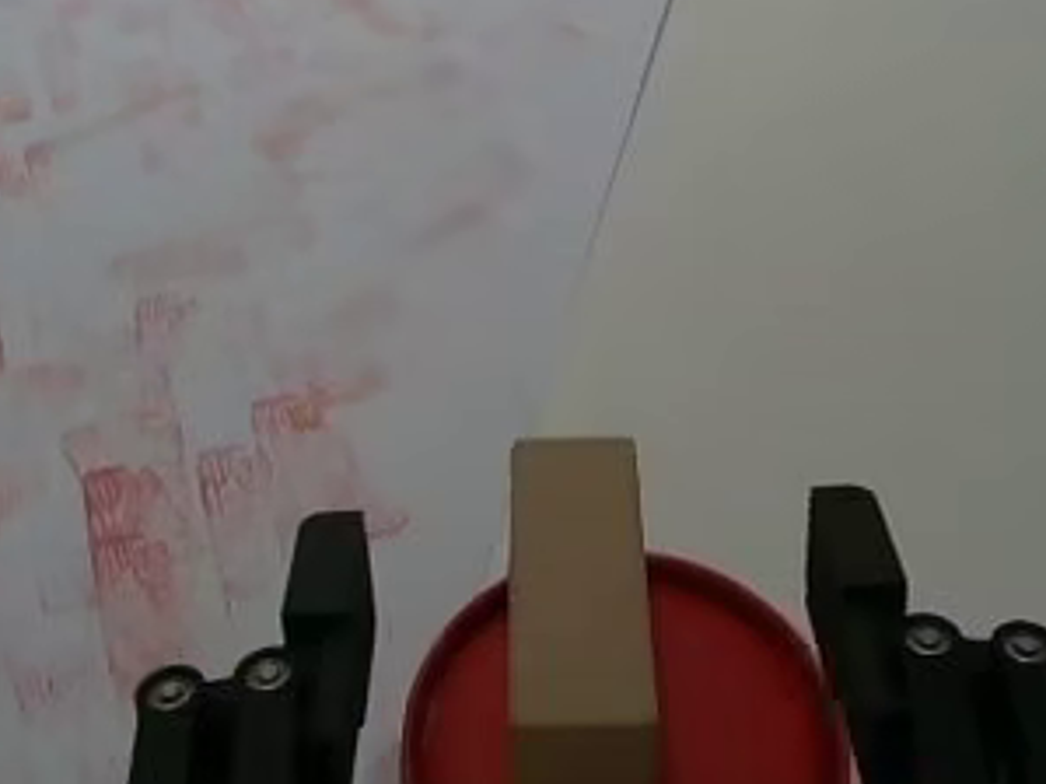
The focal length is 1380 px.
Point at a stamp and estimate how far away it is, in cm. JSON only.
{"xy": [582, 635], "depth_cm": 15.7}
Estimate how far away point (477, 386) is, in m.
0.259
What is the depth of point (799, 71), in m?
0.342
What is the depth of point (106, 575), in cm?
22.4
